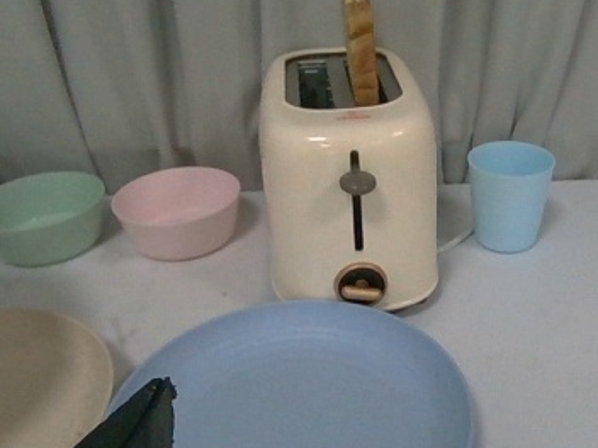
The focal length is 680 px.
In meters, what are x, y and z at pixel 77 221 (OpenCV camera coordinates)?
(-0.201, -0.002, 0.641)

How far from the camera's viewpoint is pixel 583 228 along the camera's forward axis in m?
0.636

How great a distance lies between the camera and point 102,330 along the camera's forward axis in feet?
1.826

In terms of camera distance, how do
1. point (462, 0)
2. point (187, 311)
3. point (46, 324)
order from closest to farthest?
point (46, 324) → point (187, 311) → point (462, 0)

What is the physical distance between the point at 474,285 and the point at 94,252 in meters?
0.359

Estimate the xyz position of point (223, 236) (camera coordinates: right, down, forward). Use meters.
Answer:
(-0.070, 0.012, 0.649)

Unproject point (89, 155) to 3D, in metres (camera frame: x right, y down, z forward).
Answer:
(-0.214, -0.071, 0.720)

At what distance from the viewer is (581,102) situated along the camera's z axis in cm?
65.7

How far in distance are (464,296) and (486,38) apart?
9.91 inches

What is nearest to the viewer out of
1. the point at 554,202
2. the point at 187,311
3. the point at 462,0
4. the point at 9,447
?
the point at 9,447

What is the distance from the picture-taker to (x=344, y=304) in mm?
509

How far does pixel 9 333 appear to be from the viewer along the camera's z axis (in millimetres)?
534

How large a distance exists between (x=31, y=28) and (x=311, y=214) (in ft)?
1.121

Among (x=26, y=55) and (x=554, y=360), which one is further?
(x=26, y=55)

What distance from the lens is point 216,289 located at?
1.955 feet

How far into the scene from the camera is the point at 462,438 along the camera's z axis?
1.305 feet

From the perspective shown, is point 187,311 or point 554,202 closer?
point 187,311

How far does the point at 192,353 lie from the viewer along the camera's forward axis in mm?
489

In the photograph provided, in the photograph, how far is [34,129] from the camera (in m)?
0.701

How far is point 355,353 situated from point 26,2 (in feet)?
1.409

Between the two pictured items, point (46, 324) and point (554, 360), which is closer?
point (554, 360)

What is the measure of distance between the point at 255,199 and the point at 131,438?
0.647 metres

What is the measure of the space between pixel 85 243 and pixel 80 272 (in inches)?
1.40
